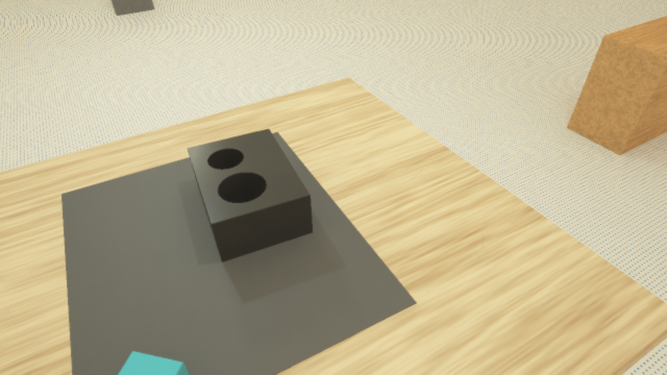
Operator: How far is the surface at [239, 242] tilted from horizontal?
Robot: 90°
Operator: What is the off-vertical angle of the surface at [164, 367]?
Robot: 90°
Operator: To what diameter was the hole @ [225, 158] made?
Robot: 36 mm
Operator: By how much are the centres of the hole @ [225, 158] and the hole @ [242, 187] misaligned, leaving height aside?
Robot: 51 mm
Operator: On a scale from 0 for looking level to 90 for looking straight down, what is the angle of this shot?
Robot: 40°
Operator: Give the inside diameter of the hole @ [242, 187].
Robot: 45 mm
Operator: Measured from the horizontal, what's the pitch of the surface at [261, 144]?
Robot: 0°
